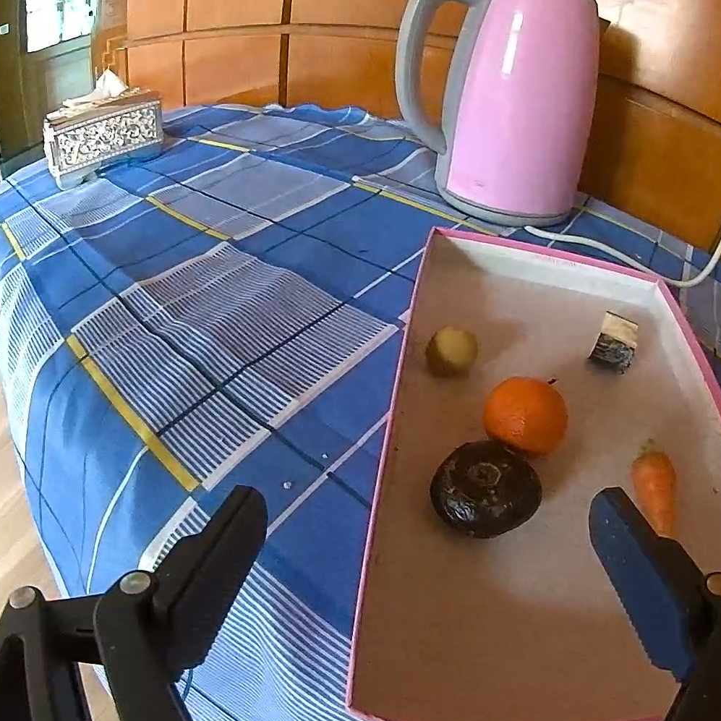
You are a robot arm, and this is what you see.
### Scanning the picture right to left like Arabic text, which would you reach first, the yellowish fruit at 452,352 or the carrot?
the carrot

### In a NumPy image array indexed as img[row, col] with row 0 at the top, is the row index of the carrot smaller than that of the yellowish fruit at 452,352?
no

### If the carrot were nudged toward the picture's centre line, which way would it travel, right or left?
left

